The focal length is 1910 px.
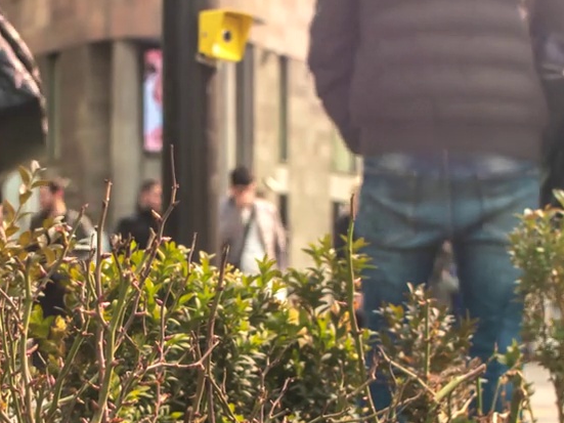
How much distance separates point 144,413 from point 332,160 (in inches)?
1318

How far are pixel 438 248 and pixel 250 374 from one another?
2892mm

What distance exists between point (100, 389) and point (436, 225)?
13.5 feet

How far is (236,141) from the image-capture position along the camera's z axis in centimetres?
3417

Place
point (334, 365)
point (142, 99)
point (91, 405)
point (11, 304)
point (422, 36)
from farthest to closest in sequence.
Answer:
point (142, 99)
point (422, 36)
point (334, 365)
point (91, 405)
point (11, 304)

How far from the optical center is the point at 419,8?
668 cm

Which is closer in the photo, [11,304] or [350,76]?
[11,304]

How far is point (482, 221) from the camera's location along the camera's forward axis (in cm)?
680

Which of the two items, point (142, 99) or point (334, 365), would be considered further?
point (142, 99)

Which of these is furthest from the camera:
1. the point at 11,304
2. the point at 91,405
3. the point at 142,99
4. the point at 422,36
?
the point at 142,99

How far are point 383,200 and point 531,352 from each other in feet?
6.15

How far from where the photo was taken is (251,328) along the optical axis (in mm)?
4173

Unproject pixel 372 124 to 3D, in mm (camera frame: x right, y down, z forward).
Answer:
(321, -310, 6819)

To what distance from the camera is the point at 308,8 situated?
3646 cm

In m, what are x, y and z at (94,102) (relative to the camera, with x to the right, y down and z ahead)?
(-3.24, -1.88, 32.91)

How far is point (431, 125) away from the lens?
670 centimetres

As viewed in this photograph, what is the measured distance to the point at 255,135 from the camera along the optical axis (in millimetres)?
34554

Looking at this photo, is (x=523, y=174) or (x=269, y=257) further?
(x=523, y=174)

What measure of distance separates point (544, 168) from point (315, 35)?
98cm

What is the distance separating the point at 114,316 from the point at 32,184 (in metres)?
0.34

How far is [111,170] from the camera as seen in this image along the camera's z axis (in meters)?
32.7

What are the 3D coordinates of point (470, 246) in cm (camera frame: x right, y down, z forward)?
(67, 12, 683)

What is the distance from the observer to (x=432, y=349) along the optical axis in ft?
14.3
